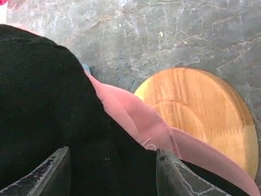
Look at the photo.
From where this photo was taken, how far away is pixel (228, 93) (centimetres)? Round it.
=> approximately 27 cm
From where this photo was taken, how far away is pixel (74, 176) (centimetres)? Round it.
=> approximately 15 cm
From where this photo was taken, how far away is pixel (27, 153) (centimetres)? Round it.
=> approximately 14 cm
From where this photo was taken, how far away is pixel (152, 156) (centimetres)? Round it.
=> approximately 17 cm
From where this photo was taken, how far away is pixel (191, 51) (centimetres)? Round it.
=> approximately 32 cm
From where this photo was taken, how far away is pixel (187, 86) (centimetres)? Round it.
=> approximately 30 cm
